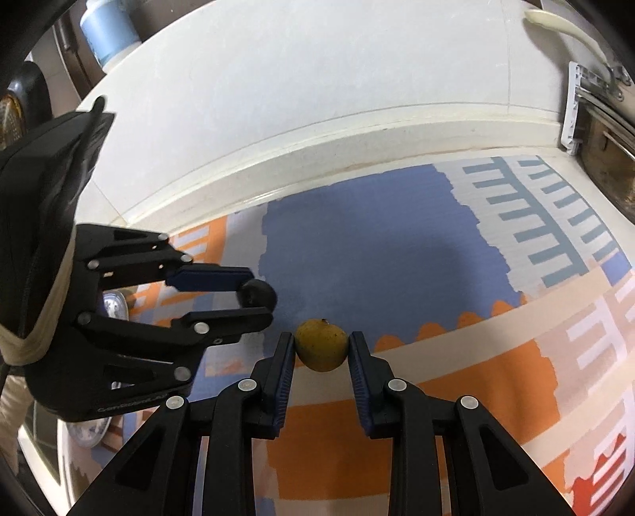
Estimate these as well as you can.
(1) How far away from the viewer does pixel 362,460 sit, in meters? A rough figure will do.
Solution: 0.10
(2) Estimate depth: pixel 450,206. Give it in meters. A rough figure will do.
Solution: 0.19
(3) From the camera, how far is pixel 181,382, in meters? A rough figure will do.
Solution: 0.08
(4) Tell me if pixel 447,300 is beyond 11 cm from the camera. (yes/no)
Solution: yes
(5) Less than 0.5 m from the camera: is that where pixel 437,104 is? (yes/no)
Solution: yes
